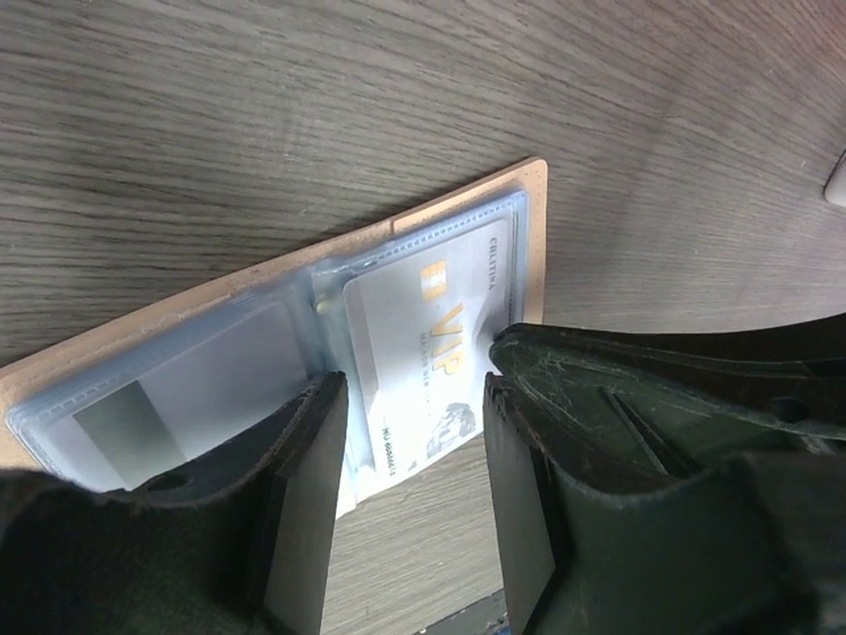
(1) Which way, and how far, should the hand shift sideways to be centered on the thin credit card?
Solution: right by 0.2 inches
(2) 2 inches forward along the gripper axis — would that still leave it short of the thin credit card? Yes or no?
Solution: no
